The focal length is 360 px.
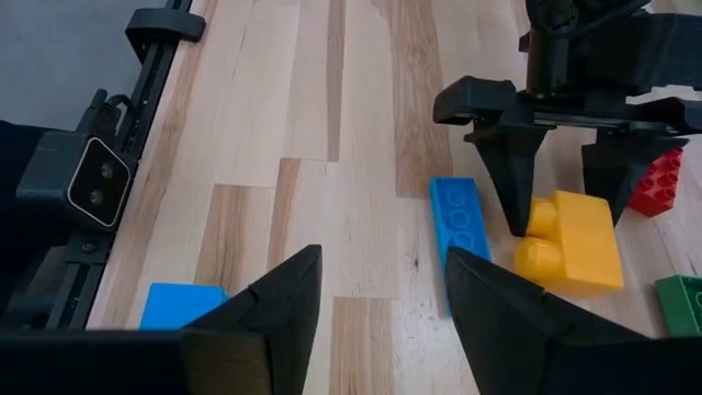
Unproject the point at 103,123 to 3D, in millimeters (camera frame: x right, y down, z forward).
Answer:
(-159, -48, 226)

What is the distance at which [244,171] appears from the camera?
0.852 feet

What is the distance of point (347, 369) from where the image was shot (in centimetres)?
21.1

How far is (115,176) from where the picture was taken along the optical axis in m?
0.221

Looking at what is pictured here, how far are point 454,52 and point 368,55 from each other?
0.282 feet

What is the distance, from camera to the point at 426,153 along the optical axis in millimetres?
285

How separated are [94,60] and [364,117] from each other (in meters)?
1.420

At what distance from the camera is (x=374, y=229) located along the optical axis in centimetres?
25.1

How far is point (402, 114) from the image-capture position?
299 mm

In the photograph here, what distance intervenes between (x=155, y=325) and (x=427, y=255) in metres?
0.169

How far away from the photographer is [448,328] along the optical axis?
0.227 metres

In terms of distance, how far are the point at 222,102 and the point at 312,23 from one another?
0.400ft

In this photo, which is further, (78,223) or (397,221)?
(397,221)

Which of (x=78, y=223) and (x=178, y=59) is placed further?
(x=178, y=59)

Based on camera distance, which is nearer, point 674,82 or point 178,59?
point 674,82

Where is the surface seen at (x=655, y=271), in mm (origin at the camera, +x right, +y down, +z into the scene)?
(226, 54, 262)

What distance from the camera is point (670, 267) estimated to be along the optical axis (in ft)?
0.871

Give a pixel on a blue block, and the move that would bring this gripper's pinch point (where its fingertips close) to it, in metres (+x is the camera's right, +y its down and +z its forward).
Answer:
(180, 307), offset (-0.100, 0.039, 0.076)
